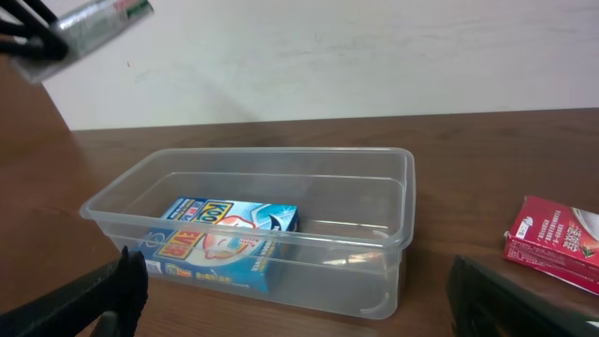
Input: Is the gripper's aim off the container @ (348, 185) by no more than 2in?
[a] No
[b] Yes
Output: [a] No
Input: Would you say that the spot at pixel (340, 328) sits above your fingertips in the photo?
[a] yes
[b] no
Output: [b] no
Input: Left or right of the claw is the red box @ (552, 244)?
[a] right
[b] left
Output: [a] right
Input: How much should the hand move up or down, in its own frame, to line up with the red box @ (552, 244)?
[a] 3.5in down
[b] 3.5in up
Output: [a] 3.5in down
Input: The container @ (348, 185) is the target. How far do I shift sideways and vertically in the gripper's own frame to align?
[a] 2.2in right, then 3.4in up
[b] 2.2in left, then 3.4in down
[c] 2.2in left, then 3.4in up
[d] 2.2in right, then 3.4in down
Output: [d] 2.2in right, then 3.4in down
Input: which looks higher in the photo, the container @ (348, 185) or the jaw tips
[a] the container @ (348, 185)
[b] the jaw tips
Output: [a] the container @ (348, 185)
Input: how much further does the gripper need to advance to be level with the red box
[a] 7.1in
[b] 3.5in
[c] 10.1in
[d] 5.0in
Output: [d] 5.0in
